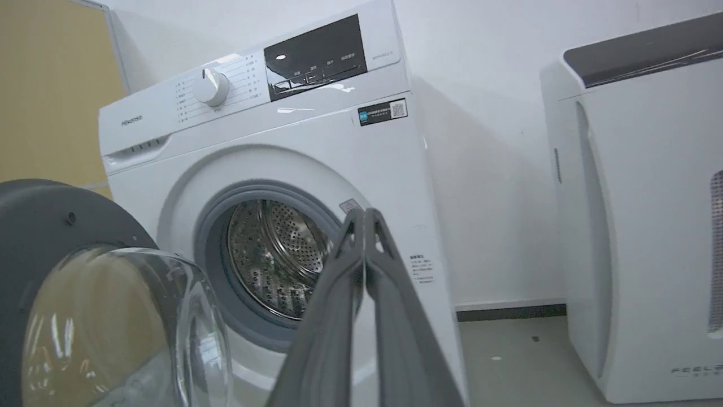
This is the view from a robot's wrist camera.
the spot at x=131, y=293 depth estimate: 30.2 cm
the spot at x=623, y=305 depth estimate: 50.1 cm
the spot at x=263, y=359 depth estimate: 56.3 cm
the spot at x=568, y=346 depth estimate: 75.9 cm
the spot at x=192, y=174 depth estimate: 50.0 cm
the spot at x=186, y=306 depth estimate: 36.3 cm
